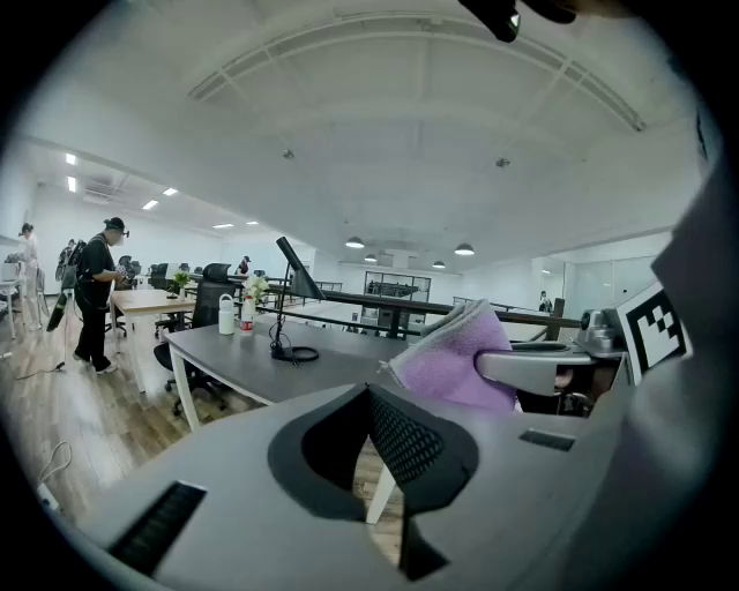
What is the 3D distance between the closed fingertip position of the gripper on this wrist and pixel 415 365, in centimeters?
7.3

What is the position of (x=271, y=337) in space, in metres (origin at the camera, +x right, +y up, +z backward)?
(-0.558, -0.240, -0.903)

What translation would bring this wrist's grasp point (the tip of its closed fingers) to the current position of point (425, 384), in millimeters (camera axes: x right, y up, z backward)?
(48, -37, -51)

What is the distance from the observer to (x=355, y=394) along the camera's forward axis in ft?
0.314

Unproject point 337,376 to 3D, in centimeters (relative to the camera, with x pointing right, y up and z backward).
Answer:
(-12.3, -31.3, -62.7)

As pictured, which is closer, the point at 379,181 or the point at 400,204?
the point at 379,181

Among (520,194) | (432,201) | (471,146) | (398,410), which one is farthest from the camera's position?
(432,201)

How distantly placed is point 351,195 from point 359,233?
1.990 metres

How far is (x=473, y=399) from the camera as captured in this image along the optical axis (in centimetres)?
14.8

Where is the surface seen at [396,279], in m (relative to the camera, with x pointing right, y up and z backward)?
(1.119, 0.657, -7.143)

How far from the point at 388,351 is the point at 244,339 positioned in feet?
2.609

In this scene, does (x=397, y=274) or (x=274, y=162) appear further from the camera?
(x=397, y=274)

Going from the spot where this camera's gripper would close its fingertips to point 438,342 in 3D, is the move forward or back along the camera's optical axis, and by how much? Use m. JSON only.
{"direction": "forward", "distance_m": 0.064}

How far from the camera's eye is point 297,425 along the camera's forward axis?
62 millimetres

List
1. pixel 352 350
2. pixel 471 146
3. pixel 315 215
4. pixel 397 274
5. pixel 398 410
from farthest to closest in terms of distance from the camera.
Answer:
1. pixel 397 274
2. pixel 315 215
3. pixel 471 146
4. pixel 352 350
5. pixel 398 410

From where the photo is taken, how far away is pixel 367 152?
267.4cm

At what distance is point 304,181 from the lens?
3483mm

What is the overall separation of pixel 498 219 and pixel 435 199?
1.733 metres

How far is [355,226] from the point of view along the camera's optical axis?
5.504m

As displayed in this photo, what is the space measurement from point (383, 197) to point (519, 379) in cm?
459.3

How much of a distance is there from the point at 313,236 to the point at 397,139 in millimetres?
3396

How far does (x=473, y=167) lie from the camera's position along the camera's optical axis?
2446 mm

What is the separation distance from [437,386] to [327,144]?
12.225 ft

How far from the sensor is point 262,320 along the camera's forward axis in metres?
1.193

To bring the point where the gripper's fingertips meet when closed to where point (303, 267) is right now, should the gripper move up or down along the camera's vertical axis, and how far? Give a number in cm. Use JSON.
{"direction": "up", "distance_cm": 17.2}

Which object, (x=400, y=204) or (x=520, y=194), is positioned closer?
(x=520, y=194)

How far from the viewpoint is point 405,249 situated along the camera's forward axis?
6551 millimetres
